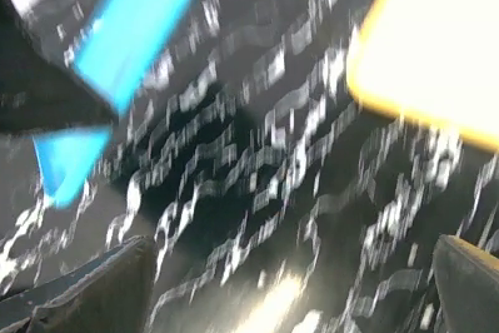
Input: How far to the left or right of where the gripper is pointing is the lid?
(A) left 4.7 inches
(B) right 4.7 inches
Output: A
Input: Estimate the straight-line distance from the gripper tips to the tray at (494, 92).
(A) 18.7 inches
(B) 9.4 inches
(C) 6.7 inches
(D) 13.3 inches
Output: D
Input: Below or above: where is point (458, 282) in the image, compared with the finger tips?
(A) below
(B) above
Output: A
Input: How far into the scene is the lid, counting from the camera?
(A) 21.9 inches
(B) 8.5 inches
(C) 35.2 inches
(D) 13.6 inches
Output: D
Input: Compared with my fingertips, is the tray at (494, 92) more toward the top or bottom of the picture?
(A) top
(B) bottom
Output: A
